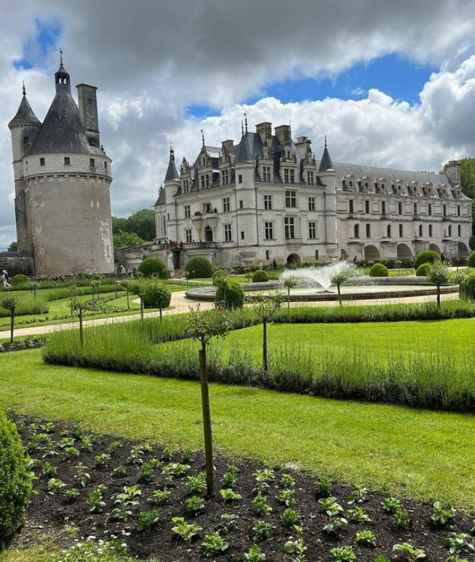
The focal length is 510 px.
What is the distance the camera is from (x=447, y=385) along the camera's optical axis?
280 inches

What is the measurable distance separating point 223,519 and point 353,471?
4.96ft

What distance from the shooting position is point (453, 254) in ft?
236

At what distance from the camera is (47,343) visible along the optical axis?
39.8ft

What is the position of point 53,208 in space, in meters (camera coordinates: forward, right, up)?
(43.38, -15.57, 6.15)

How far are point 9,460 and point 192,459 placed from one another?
2023mm

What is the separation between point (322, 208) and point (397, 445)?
1998 inches

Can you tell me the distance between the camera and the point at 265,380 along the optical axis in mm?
8750

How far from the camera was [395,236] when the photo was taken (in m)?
65.4

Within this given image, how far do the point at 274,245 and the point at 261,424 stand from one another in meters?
44.8

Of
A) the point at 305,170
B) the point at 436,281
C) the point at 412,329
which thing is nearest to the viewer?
the point at 412,329

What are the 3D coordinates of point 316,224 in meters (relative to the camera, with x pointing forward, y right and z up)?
(54.75, 8.45, 6.07)

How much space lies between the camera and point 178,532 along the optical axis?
13.6 ft

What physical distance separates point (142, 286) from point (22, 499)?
13.7 m

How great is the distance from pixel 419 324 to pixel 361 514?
11035 mm

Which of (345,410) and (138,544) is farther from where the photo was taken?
(345,410)

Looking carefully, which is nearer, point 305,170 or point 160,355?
point 160,355

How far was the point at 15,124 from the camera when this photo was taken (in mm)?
47625

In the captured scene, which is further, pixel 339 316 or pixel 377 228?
pixel 377 228

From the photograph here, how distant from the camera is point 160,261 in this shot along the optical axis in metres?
37.8

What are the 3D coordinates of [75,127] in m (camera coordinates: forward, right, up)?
(44.59, -14.10, 13.35)

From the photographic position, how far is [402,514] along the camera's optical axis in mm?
4211

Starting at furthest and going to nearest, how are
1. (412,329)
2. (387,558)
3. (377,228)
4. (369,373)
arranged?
(377,228)
(412,329)
(369,373)
(387,558)
